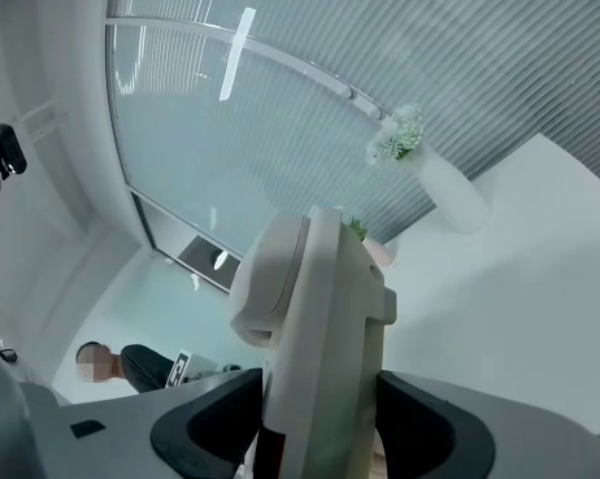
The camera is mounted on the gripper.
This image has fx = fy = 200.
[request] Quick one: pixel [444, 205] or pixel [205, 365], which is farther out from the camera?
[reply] pixel [444, 205]
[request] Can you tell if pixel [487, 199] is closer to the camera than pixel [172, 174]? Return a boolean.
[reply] true
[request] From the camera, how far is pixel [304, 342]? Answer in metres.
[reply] 0.069 m
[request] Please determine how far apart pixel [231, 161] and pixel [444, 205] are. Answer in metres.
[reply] 0.785 m
